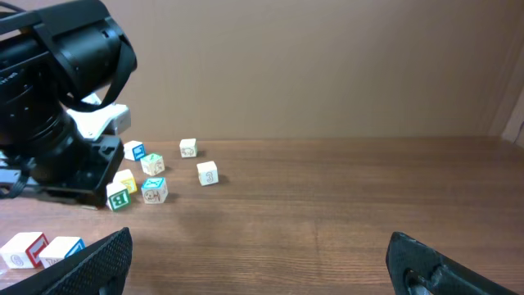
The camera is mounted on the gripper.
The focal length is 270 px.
the baseball cube near 24,247 ahead of fingertips along the gripper's axis (inches): 6.0
wrist-cam TCP alignment to the baseball cube near 24,247 (inches): left 10.6, down 6.2
